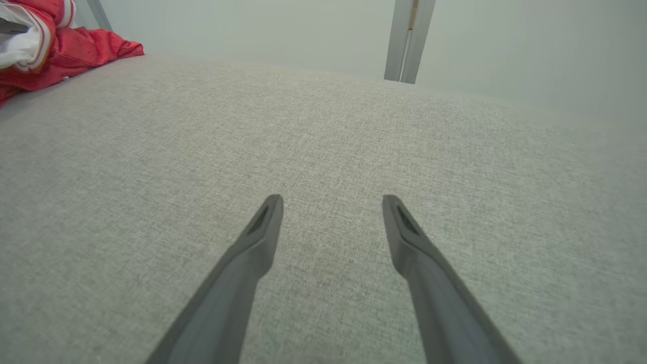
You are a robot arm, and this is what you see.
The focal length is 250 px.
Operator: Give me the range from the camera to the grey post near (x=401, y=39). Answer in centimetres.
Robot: 53.4cm
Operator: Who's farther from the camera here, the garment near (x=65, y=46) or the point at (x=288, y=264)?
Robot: The garment near (x=65, y=46)
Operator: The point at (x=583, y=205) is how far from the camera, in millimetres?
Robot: 149mm
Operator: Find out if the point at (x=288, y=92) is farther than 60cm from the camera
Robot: Nope
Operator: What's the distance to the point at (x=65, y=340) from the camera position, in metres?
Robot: 0.102m
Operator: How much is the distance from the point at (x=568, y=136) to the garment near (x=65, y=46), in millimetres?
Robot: 573mm
